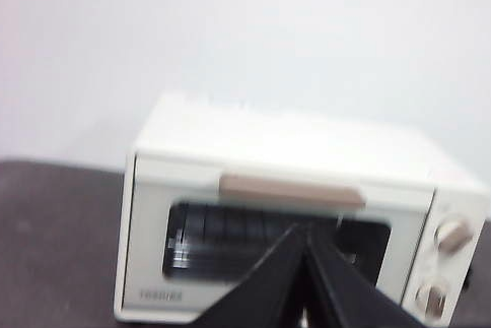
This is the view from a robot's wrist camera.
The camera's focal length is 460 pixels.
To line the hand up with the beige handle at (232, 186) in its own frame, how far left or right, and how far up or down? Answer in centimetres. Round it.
6 centimetres left, 11 centimetres down
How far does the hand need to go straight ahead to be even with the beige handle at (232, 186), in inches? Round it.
Approx. 11 inches
